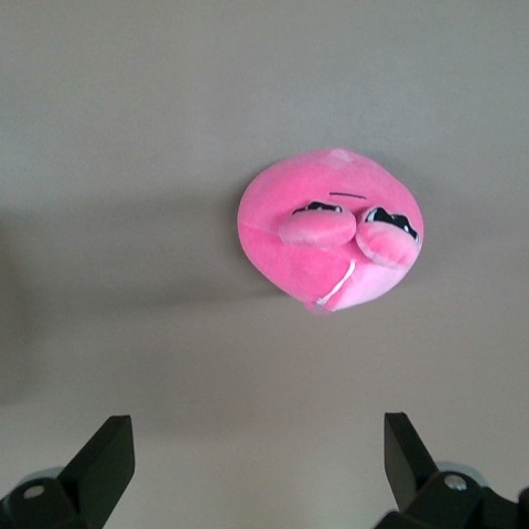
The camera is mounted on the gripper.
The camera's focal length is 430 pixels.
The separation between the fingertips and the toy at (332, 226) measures 7 inches.
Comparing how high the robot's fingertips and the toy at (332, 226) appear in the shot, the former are lower.
